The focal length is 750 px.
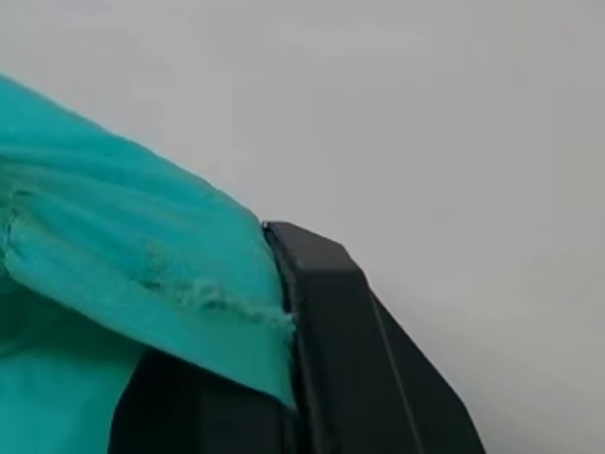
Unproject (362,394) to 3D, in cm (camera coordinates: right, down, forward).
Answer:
(0.5, 1.4, 6.5)

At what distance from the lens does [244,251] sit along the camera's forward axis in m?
0.078

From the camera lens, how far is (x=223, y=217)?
8.6cm

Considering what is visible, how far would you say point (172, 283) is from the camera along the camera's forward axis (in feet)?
0.238

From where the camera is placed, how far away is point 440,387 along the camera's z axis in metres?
0.068

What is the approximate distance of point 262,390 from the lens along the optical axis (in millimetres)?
64

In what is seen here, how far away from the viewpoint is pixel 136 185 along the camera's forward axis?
9.1 cm

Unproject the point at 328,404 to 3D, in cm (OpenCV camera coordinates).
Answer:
(0.2, 1.4, 6.3)

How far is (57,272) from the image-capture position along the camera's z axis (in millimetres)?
76

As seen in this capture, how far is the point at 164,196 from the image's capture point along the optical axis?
0.091 m

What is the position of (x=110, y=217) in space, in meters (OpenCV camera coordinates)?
(-0.022, -0.001, 0.084)

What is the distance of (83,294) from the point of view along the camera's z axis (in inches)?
2.86
